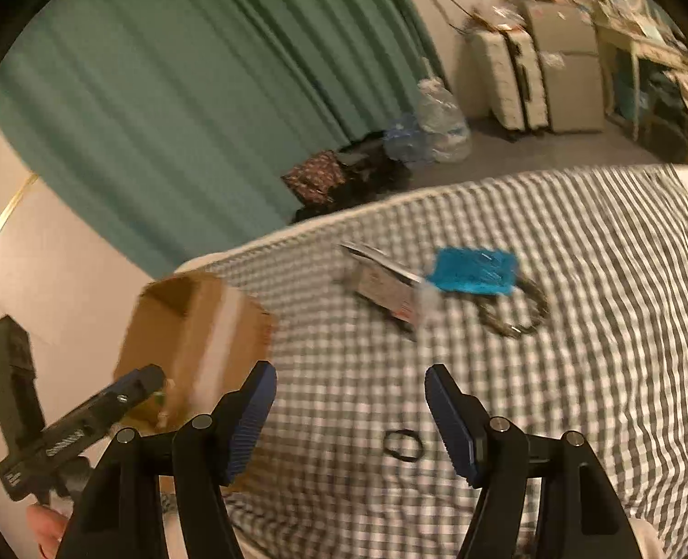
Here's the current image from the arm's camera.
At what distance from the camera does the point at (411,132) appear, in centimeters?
The point at (411,132) sits about 128.9 cm away.
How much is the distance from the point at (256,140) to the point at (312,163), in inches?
Looks like 16.0 in.
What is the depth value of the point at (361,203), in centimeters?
It's roughly 140.0 cm from the lens.
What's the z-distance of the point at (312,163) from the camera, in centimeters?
It's 154.8 cm away.
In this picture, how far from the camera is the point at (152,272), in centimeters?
Its depth is about 78.2 cm.
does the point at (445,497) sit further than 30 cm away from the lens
no
